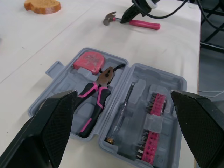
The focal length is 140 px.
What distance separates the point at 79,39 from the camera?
391 millimetres

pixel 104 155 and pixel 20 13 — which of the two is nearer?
pixel 104 155

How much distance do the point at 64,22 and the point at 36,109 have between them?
322mm

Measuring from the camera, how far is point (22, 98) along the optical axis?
0.863 ft

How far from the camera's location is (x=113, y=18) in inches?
18.09

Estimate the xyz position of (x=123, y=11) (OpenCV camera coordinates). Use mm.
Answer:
(43, -268, 506)

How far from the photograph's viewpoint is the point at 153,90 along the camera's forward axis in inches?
10.72

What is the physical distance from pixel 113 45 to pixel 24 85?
0.236 metres

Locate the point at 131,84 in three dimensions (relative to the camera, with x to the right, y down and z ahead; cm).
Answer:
(3.9, 0.2, 28.1)

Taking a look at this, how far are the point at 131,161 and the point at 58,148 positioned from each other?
154 millimetres

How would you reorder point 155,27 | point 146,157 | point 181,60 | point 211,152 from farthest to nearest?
point 155,27, point 181,60, point 146,157, point 211,152

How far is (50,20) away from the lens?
0.456m

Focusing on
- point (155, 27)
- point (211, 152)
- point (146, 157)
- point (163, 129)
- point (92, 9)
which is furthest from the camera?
point (92, 9)

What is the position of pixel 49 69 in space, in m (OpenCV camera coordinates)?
(-0.122, -0.028, 0.268)

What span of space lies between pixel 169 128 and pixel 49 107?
221 mm

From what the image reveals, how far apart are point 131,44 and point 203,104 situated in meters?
0.335

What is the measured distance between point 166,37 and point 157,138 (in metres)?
0.317

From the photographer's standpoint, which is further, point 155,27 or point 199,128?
point 155,27

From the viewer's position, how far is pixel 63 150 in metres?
0.074

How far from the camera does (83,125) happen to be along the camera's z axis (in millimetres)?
228

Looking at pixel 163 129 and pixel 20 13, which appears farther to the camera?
pixel 20 13

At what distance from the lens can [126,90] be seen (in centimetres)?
26.9

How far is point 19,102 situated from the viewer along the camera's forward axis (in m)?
0.257
